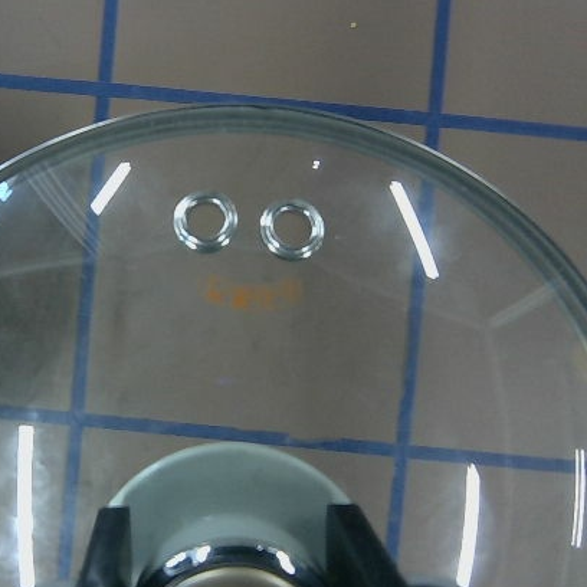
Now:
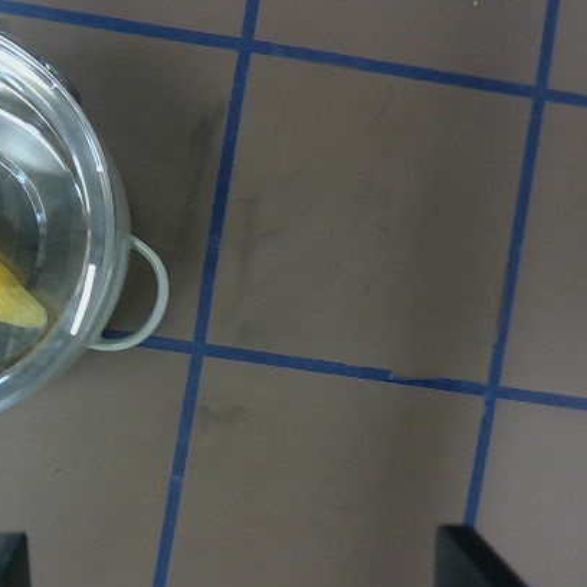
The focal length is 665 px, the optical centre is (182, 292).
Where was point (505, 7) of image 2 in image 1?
[390, 26]
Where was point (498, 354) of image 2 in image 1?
[405, 409]
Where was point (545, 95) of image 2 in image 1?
[440, 121]
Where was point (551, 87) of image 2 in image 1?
[446, 111]
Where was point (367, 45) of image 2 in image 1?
[237, 80]
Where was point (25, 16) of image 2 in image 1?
out of view
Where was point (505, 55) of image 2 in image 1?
[393, 79]
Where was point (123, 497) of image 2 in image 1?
hidden
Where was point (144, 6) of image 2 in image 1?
out of view
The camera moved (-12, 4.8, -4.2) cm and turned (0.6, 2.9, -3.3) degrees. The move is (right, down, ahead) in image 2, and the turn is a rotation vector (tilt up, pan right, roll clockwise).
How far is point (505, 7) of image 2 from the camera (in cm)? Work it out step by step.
In image 1: (390, 26)
Lens distortion: small
Corrected for the turn = (390, 26) rotated by (-0.6, -2.9, 3.3) degrees = (367, 49)
Shift in x = 367 - 505 = -138 px
Pixels from centre = 367 - 182 = 185 px
Depth = (focal length * move right - pixels from centre * move ahead) / shift = (665 * (-12) - 185 * (-4.2)) / (-138) = (-7980 - (-777)) / (-138) = -7203 / (-138) = 52.2 cm
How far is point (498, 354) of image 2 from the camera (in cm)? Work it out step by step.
In image 1: (405, 409)
Lens distortion: small
Corrected for the turn = (405, 409) rotated by (-0.6, -2.9, 3.3) degrees = (361, 426)
Shift in x = 361 - 498 = -137 px
Pixels from centre = 361 - 182 = 179 px
Depth = (focal length * move right - pixels from centre * move ahead) / shift = (665 * (-12) - 179 * (-4.2)) / (-137) = (-7980 - (-751.8)) / (-137) = -7228.2 / (-137) = 52.8 cm
